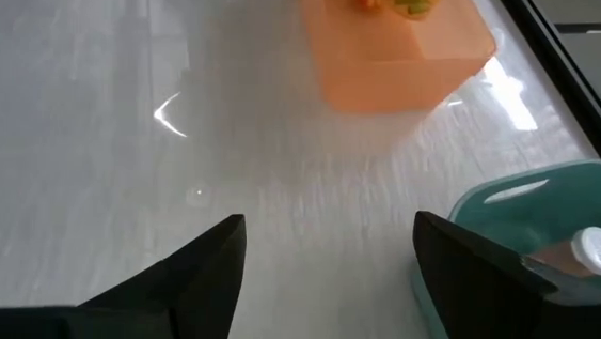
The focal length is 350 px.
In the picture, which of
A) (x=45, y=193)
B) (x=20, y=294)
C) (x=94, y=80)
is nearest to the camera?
(x=20, y=294)

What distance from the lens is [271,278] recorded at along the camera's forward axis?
0.723 ft

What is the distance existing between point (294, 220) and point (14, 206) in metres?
0.18

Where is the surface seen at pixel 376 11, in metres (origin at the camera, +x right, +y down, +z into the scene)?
(0.075, -0.157, 0.347)

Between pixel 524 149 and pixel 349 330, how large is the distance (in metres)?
0.22

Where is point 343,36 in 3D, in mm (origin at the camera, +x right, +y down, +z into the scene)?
(40, -124, 328)

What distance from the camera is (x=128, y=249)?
0.22 meters

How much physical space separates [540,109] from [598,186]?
0.465ft

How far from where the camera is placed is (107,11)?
0.30 metres

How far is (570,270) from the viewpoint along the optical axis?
0.20 metres

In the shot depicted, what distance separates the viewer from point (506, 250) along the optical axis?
8.0cm

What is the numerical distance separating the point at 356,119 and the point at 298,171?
70 mm

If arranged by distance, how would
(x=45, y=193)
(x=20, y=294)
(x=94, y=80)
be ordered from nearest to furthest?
(x=20, y=294)
(x=45, y=193)
(x=94, y=80)

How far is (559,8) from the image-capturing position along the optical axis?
1.79m

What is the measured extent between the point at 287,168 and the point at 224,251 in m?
0.18

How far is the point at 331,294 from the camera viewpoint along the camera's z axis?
22.0cm

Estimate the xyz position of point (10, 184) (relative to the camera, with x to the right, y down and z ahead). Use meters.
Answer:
(-0.186, 0.010, 0.223)

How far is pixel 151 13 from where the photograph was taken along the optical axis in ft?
1.00

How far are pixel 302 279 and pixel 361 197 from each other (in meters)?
0.07

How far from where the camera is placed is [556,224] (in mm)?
238

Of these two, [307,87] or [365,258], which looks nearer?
[365,258]

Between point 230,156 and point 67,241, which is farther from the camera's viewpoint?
point 230,156

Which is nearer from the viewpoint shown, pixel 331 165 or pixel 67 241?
pixel 67 241
